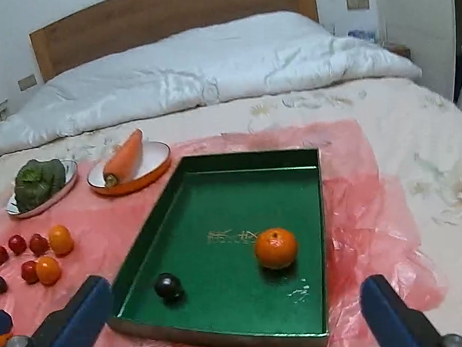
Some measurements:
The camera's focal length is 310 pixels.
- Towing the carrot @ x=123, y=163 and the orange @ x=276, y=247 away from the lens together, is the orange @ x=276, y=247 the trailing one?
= yes
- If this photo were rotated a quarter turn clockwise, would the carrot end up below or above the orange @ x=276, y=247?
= above
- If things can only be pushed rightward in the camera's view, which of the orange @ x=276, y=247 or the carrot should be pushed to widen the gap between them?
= the orange
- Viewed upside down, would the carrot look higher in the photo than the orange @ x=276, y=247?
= no
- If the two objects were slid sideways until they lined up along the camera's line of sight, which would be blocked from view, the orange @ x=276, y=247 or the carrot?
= the carrot
